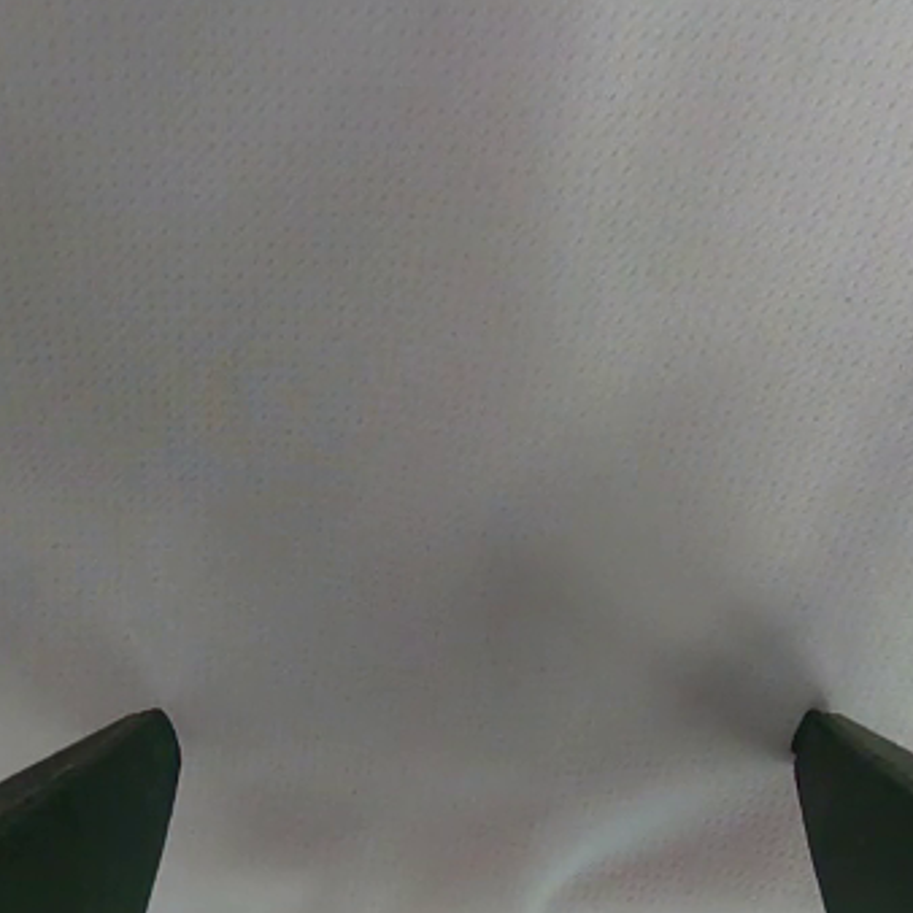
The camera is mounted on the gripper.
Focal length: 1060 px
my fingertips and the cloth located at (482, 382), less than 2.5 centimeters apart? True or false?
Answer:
false
